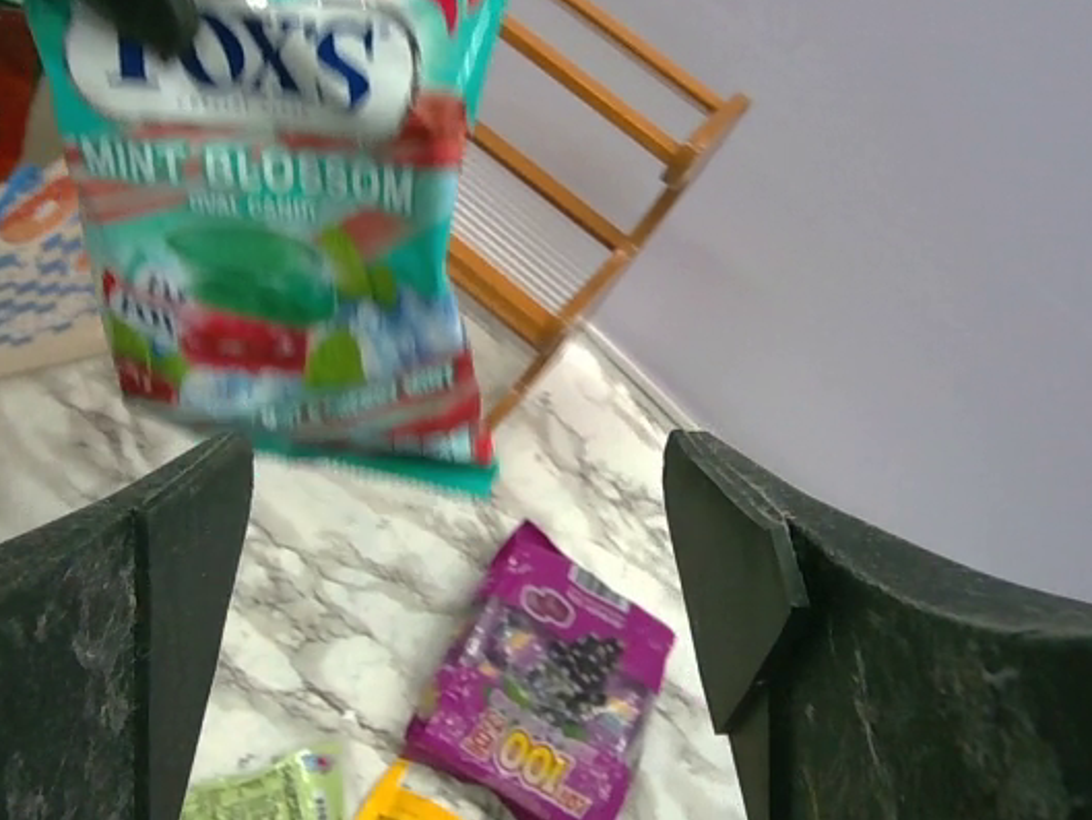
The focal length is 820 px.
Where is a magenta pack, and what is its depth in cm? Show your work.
Pixel: (539, 701)
Edges: (502, 796), (606, 587)
Span in the image = sqrt((606 - 502)**2 + (796 - 587)**2) = 233 px
Real span ~ 15.1 cm
Distance = focal length * real span / span in the image = 820 * 15.1 / 233 = 53.1 cm
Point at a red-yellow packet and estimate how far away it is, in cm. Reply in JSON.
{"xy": [401, 804], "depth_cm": 46.8}
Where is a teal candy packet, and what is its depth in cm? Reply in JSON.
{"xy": [269, 174], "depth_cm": 20.8}
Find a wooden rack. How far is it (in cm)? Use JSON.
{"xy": [506, 300], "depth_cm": 54.5}
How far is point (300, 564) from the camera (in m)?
0.547
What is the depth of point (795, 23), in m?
0.589
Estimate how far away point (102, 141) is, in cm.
21.2
